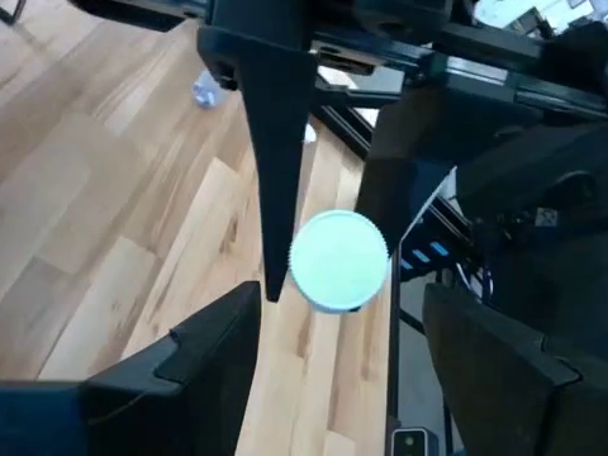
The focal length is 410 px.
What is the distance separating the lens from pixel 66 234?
319mm

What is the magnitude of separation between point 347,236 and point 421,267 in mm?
793

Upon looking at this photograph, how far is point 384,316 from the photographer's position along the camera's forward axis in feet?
1.843

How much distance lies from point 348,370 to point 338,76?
44.1 cm

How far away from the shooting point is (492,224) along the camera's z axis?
83.2cm

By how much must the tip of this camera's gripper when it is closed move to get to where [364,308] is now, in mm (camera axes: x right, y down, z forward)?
(67, 86, 428)

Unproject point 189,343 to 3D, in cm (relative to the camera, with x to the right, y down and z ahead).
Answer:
(-2.0, 2.0, 7.0)

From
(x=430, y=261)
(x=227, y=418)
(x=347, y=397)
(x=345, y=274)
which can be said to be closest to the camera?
(x=227, y=418)

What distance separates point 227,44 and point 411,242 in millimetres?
742

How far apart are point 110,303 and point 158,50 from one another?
0.974 feet

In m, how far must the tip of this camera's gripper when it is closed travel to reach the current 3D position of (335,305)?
0.015

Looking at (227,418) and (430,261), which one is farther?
(430,261)

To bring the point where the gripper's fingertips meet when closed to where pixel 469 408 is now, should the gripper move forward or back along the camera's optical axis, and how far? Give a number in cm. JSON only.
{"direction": "back", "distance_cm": 2.7}

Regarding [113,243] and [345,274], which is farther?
[113,243]

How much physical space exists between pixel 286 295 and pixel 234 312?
372 mm

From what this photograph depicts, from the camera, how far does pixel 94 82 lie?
39.0 centimetres

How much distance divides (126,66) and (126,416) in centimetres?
45.4

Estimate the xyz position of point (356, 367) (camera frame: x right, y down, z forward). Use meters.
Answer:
(0.063, 0.166, 0.483)

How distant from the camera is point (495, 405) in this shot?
0.238 ft

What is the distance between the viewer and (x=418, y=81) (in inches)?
5.52

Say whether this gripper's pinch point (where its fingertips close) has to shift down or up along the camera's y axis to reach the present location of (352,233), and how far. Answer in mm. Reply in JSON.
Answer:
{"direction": "up", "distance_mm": 18}

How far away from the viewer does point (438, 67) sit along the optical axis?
0.133 m

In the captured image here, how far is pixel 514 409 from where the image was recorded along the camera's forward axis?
6.7 centimetres

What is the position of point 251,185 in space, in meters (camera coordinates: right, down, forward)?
(-0.061, -0.050, 0.483)

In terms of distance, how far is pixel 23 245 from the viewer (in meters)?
0.296

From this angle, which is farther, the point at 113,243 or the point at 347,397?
the point at 347,397

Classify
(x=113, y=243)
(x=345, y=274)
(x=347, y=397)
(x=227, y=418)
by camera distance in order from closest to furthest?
(x=227, y=418), (x=345, y=274), (x=113, y=243), (x=347, y=397)
